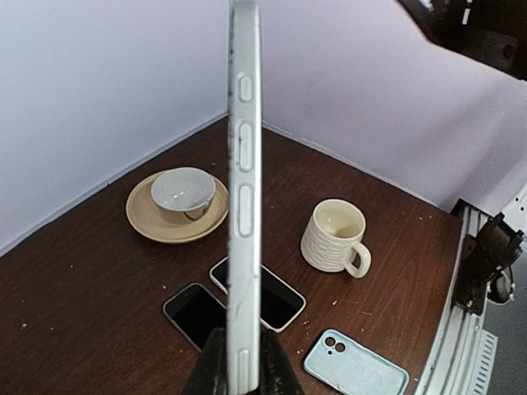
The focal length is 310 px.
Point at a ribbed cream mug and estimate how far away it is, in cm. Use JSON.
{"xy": [345, 220], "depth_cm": 50.9}
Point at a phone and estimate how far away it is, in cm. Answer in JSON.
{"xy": [193, 309], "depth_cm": 43.3}
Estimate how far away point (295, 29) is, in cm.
71.7
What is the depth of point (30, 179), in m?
0.519
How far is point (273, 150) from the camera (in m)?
0.775
